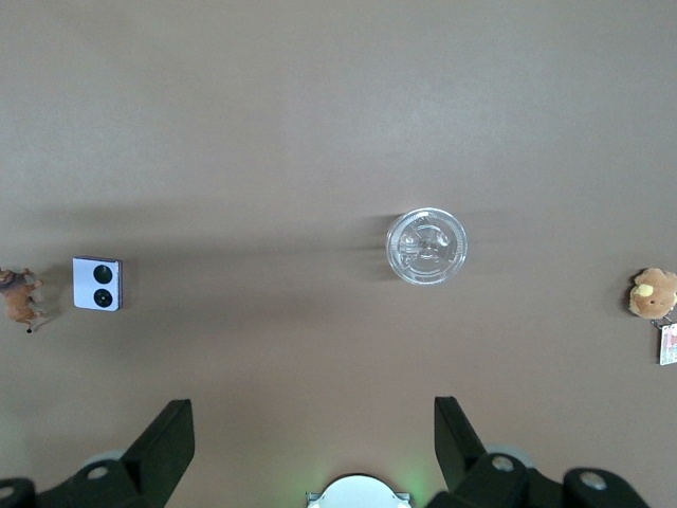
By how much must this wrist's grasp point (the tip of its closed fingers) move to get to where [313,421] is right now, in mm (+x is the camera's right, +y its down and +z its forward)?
(-37, 228, 545)

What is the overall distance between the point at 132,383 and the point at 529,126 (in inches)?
30.40

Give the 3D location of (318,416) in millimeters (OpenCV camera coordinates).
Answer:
(-38, 278, 706)

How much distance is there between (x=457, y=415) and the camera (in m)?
0.132

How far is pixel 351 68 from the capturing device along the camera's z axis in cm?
59.7

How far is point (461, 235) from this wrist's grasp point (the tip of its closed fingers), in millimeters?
382

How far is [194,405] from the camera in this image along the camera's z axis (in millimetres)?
713

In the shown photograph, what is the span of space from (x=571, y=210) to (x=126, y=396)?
2.632 feet

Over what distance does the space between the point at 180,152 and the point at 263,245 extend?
191mm

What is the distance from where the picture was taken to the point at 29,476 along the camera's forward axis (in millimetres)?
756

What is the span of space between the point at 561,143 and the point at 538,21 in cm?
17.4

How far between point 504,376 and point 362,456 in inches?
11.12

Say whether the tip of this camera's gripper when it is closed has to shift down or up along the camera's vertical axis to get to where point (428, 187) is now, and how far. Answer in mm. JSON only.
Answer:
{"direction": "up", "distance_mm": 163}

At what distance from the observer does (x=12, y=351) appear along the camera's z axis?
0.708 m

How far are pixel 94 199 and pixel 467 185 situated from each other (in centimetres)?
58.7

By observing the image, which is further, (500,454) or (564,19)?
(564,19)

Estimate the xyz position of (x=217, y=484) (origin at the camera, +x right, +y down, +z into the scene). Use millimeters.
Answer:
(-226, 417, 742)

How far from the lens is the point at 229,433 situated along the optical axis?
72.0 centimetres

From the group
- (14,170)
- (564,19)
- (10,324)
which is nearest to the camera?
(564,19)

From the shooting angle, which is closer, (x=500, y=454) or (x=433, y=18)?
(x=500, y=454)

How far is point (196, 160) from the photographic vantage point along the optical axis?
0.633 metres

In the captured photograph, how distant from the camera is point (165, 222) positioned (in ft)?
2.144

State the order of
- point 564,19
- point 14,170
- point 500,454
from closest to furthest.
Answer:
point 500,454 → point 564,19 → point 14,170

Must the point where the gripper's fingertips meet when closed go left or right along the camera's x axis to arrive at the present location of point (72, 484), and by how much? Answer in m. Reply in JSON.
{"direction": "left", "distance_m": 0.055}

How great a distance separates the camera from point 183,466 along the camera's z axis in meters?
0.140

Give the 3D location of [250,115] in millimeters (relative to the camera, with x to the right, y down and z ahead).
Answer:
(-137, -211, 616)

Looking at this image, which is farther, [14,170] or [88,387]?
[88,387]
